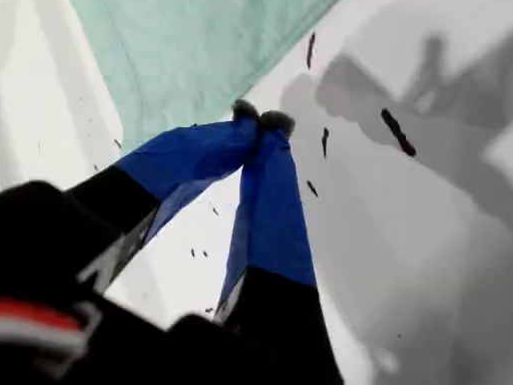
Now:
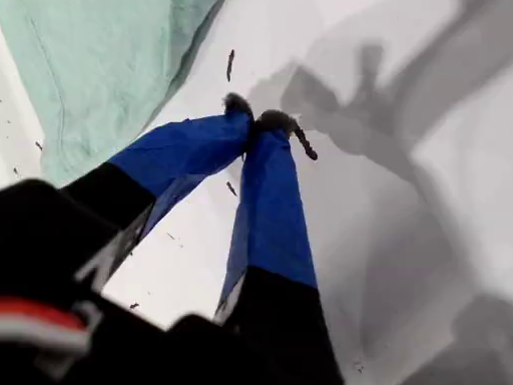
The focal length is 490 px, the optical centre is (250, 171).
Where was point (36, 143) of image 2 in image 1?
[115, 141]
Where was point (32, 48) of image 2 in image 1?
[111, 43]
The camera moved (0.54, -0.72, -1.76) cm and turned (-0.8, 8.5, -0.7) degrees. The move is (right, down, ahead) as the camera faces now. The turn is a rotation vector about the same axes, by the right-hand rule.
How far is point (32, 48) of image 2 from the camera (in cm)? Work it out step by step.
In image 1: (111, 43)
Lens distortion: small
Corrected for the turn = (111, 43) rotated by (0.8, -8.5, 0.7) degrees = (29, 26)
Shift in y = 26 - 48 = -22 px
Pixels from centre = 26 - 171 = -145 px
Depth = (focal length * move down - pixels from centre * move ahead) / shift = (490 * (-0.72) - (-145) * (-1.76)) / (-22) = (-352.8 - 255.2) / (-22) = -608 / (-22) = 27.6 cm
